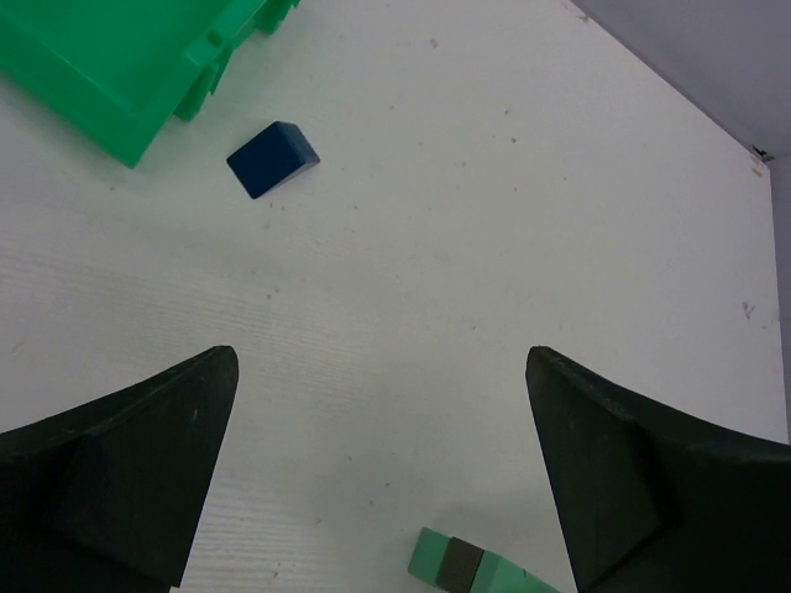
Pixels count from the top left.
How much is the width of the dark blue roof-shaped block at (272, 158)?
3.0 cm.
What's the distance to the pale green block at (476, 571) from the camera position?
27.4 cm.
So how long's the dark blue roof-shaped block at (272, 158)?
4.9 cm.
